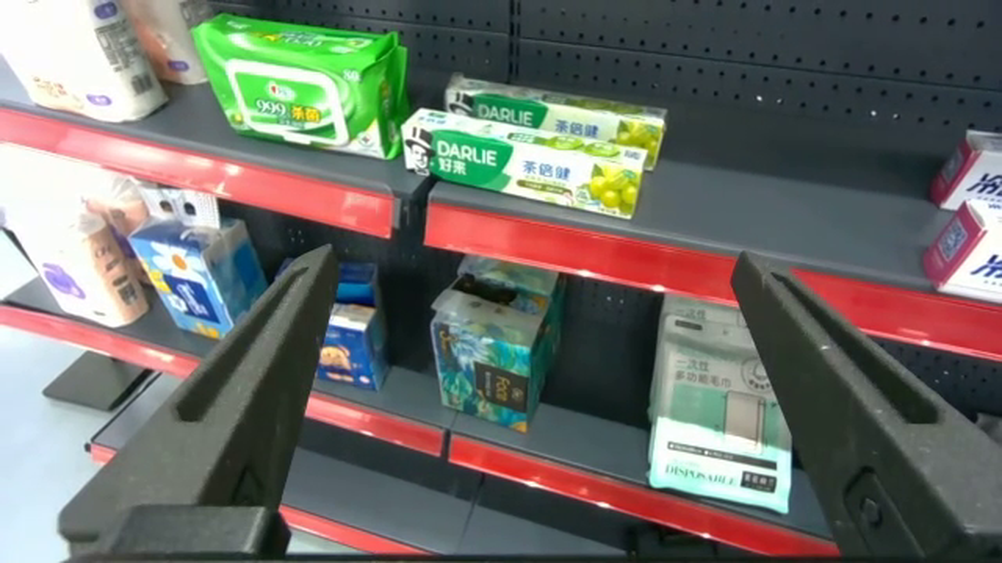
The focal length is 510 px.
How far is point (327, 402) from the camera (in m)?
0.727
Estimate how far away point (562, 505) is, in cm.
95.1
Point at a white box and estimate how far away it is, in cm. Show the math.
Pixel: (962, 260)
Opposite edges: (962, 207), (962, 294)
Apparent size = 294 - 207 = 87 px
True size ≈ 6.5 cm
Distance = focal length * true size / apparent size = 510 * 6.5 / 87 = 38.1 cm
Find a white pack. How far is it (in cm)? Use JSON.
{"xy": [71, 49], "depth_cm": 49.3}
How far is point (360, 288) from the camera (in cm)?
69.3
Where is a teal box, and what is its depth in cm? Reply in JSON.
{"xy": [199, 258], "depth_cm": 67.7}
